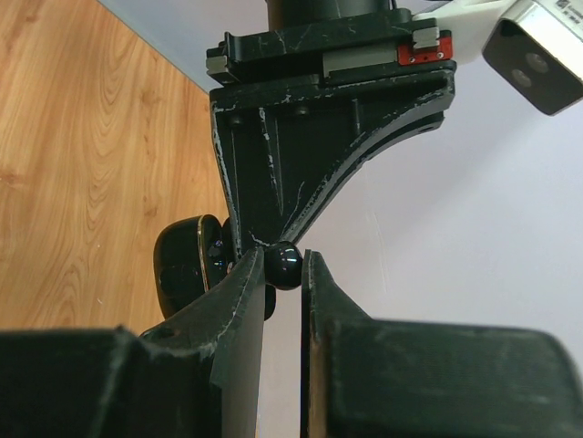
camera depth of the point at (x=76, y=381) (meters)	0.03
greater camera distance (the point at (x=382, y=371), the point at (x=130, y=67))	point at (x=130, y=67)
lens-to-point at (x=235, y=270) distance (meters)	0.12
lens-to-point at (x=522, y=125) distance (meters)	0.55
the point at (x=434, y=183)/the point at (x=549, y=406) farther from lens	point at (x=434, y=183)
true distance the point at (x=130, y=67) to the point at (x=549, y=406) (meters)	0.66
